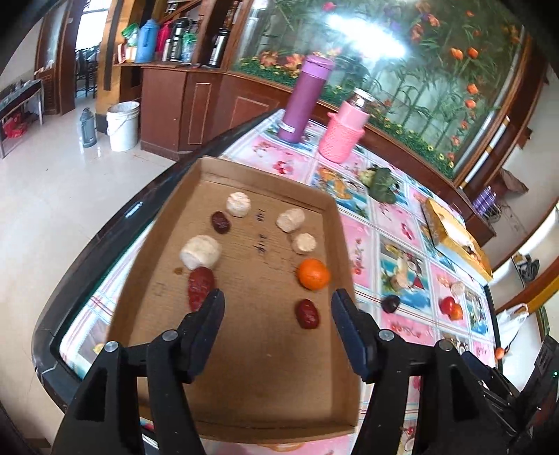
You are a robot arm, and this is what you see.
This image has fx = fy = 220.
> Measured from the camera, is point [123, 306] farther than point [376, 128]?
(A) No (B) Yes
(A) No
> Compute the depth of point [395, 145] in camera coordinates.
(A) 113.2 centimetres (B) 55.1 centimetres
(A) 113.2 centimetres
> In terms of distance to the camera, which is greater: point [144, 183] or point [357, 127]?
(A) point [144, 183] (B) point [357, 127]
(A) point [144, 183]
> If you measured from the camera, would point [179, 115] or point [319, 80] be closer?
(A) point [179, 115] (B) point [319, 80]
(B) point [319, 80]
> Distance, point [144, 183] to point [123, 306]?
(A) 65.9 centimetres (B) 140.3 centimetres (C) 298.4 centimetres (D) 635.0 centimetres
(B) 140.3 centimetres
